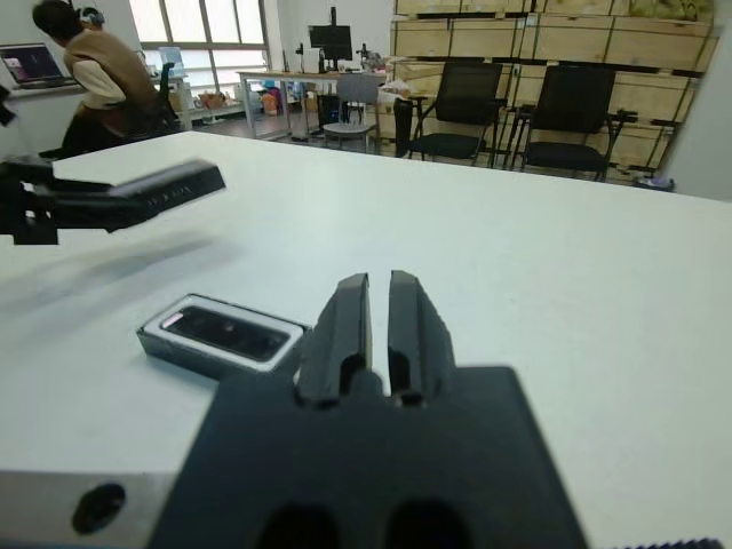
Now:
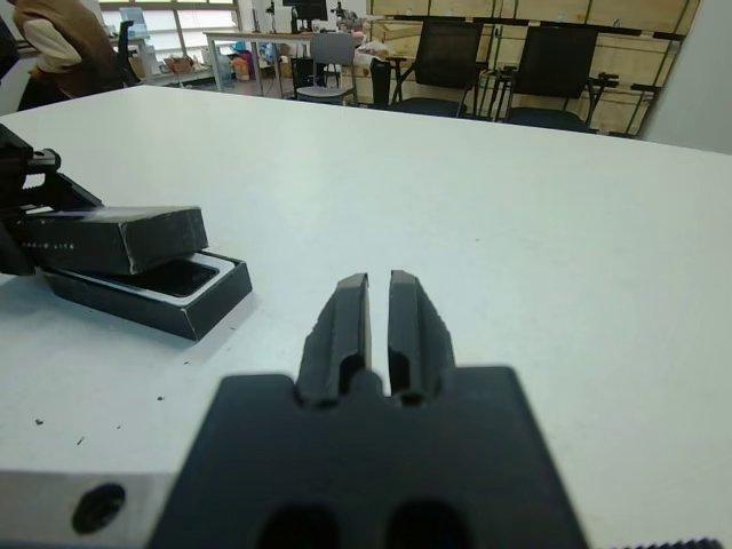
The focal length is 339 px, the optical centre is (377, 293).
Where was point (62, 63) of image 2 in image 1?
[107, 101]
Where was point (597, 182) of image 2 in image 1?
[625, 238]
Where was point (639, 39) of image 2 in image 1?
[658, 76]
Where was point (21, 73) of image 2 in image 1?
[67, 108]
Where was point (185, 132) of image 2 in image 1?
[234, 182]
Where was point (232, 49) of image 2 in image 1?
[262, 86]
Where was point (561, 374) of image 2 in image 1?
[604, 448]
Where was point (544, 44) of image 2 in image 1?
[563, 83]
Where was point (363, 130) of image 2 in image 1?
[396, 181]
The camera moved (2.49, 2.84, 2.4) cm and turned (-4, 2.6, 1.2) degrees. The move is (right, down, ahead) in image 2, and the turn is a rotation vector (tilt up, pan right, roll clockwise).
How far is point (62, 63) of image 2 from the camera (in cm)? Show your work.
Match in image 1: (107, 101)
Lens distortion: too large to triangulate
Estimated depth: about 145.1 cm
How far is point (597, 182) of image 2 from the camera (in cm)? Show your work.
Match in image 1: (625, 238)
Lens distortion: small
Corrected for the turn = (625, 238) rotated by (4, -2.6, -1.2) degrees = (604, 211)
Parallax in y = 211 - 182 = 29 px
Pixels from centre = 211 - 293 = -82 px
Depth = (focal length * move down - pixels from centre * move ahead) / parallax = (339 * 2.84 - (-82) * 2.4) / 29 = (962.76 - (-196.8)) / 29 = 1159.56 / 29 = 40.0 cm
